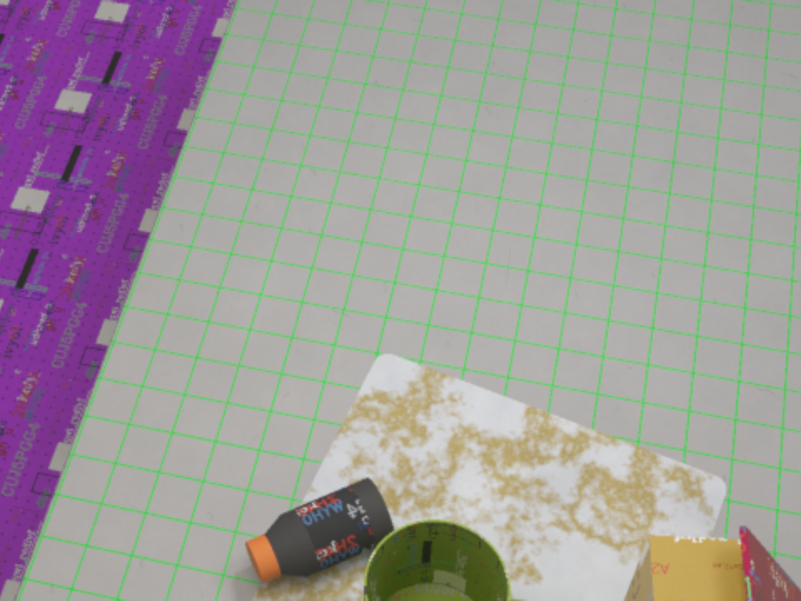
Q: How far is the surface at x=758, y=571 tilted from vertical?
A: 32 degrees
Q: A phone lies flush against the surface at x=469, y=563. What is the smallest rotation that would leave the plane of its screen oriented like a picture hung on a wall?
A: 1 degree
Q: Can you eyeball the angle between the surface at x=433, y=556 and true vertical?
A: 2 degrees
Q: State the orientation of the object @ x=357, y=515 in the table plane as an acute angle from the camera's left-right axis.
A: 27 degrees
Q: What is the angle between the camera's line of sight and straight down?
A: 34 degrees
